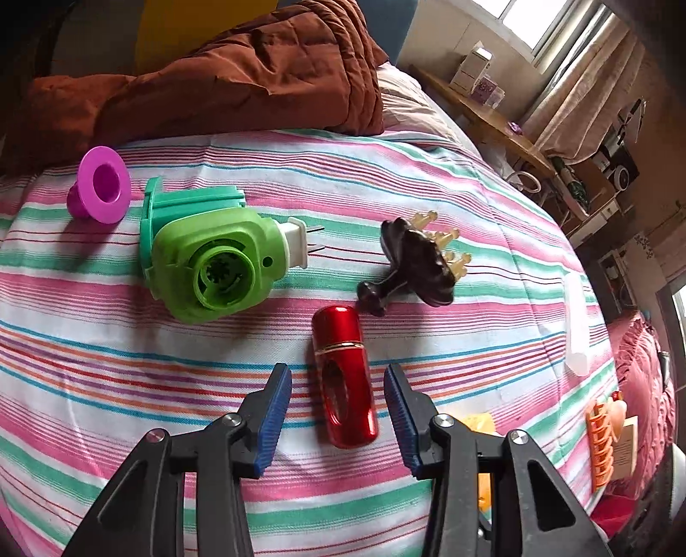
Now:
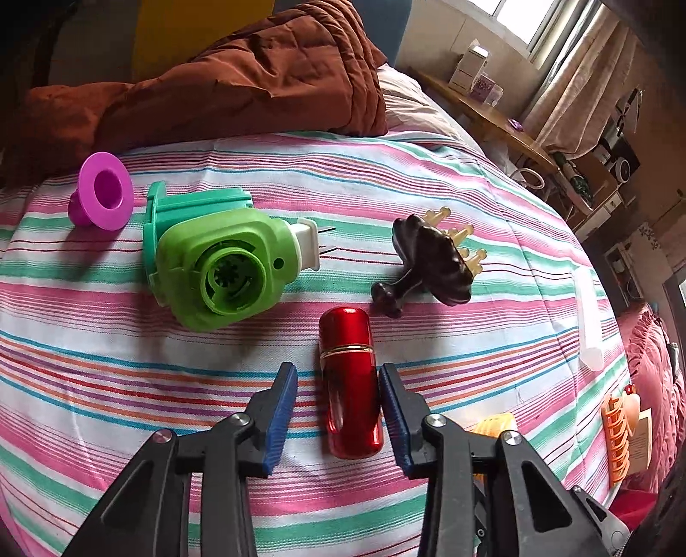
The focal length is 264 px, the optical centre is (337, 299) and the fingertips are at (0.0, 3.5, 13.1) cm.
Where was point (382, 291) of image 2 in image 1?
[367, 290]
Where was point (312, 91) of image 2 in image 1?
[311, 90]
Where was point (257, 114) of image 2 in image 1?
[256, 111]
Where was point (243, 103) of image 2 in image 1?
[242, 99]
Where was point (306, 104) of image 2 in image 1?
[304, 102]
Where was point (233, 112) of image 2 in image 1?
[232, 108]
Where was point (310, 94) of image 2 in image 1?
[308, 93]
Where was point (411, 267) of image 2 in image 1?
[397, 268]
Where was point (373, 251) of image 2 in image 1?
[362, 251]
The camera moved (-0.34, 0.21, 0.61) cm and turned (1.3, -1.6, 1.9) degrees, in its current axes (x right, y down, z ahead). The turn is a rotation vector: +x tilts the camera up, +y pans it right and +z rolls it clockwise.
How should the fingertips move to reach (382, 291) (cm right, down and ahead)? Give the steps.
In image 1: (367, 290)
Lens distortion: small
With the camera's turn undone = (367, 290) rotated by (-1.3, 1.6, -1.9) degrees = (374, 295)
Parallax in x = 374 - 382 = -8 px, too small to triangulate
Estimated depth ≈ 14.2 cm
Right of the camera = (x - centre x) × depth / focal length = (382 - 337) × 14.2 / 264 = 2.4 cm
Down from the camera = (y - centre y) × depth / focal length = (291 - 299) × 14.2 / 264 = -0.4 cm
From the fingertips = (right, down, depth) - fingertips = (2.4, -0.4, 14.2) - (0.0, 3.5, 13.1) = (2.4, -3.9, 1.1) cm
Between the fingers? no
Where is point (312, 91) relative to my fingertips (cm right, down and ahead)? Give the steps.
In image 1: (311, 90)
Lens distortion: too large to triangulate
Estimated depth ≈ 19.6 cm
Right of the camera ≈ -2.4 cm
Down from the camera ≈ -20.1 cm
From the fingertips = (right, down, depth) - fingertips = (-2.4, -20.1, 19.6) - (0.0, 3.5, 13.1) = (-2.4, -23.6, 6.5) cm
Between the fingers? no
